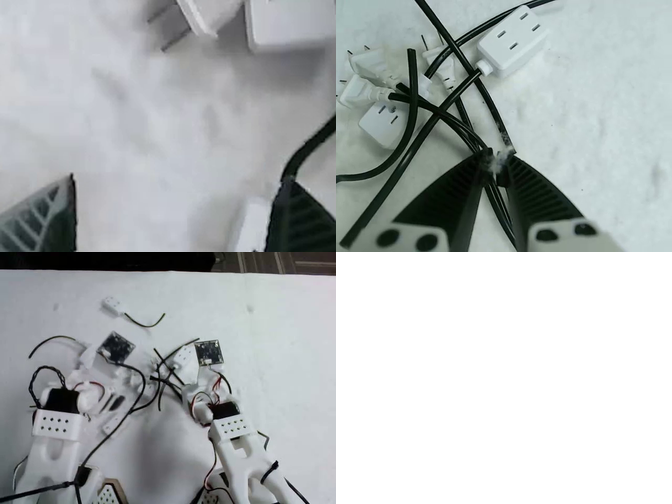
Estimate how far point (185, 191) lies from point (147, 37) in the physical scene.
~5.7 cm
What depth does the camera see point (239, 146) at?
~20.2 cm
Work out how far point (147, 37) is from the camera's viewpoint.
~20.0 cm
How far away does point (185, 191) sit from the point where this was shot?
~20.5 cm
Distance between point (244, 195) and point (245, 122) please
~2.6 cm
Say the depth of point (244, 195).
~20.4 cm
